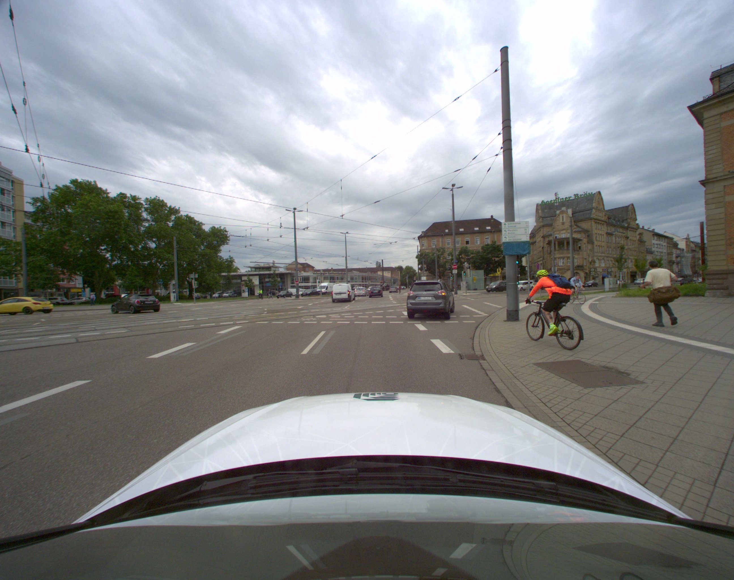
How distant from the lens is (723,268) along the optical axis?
15.1 m

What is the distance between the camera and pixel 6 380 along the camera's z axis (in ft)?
15.2

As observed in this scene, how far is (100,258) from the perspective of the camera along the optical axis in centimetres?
5289

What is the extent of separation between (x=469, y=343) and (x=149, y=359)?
732cm

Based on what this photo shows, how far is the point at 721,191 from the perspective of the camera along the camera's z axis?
15115mm

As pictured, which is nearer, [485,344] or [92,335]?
[485,344]

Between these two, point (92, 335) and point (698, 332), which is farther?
point (92, 335)

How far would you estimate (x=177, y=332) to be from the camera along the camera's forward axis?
9.11 m

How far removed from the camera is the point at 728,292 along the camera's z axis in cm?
1496

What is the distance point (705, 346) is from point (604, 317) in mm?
4688

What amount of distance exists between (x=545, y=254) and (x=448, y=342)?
87257 mm

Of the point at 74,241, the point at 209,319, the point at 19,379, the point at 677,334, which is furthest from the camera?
the point at 74,241

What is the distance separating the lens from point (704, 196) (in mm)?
15564

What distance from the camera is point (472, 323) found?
1041cm

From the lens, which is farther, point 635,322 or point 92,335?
point 92,335

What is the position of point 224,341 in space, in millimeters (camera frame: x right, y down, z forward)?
(-4018, 1427, 7455)

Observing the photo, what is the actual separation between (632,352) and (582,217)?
315 ft

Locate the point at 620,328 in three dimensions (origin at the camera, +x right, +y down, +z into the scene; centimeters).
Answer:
(686, 108, 760)

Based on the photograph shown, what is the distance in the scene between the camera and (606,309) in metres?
12.0

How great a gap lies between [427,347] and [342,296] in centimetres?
1917

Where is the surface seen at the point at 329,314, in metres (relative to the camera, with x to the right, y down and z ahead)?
(-2.17, 1.30, 13.97)

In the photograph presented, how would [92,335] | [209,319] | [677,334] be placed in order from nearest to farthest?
[677,334]
[92,335]
[209,319]

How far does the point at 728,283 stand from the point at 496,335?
17496 millimetres
